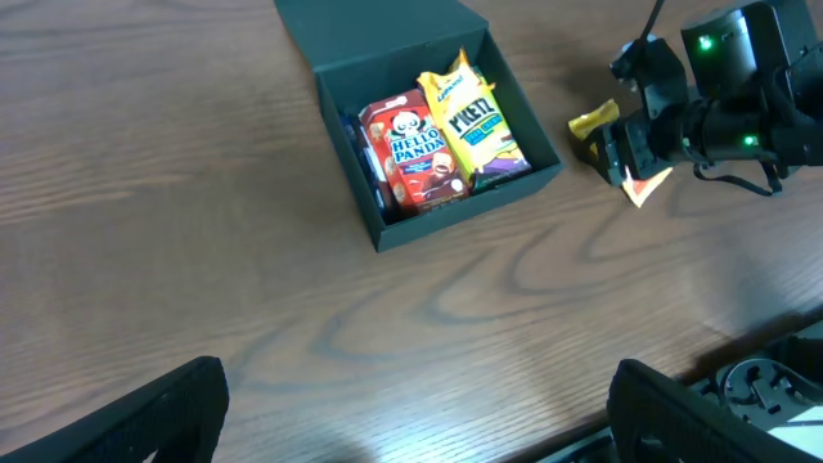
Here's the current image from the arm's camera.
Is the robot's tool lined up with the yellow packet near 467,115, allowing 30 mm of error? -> no
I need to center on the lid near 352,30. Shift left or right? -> I'm going with left.
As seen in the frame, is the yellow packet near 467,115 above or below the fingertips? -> The yellow packet near 467,115 appears above the fingertips in the frame.
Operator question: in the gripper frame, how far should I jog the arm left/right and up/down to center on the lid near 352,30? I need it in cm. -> Move the gripper 6.8 cm left and 7.0 cm up.
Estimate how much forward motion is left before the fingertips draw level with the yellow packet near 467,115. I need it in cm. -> Still 40.8 cm.
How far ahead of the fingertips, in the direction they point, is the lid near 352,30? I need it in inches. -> 17.0 in in the pointing direction.
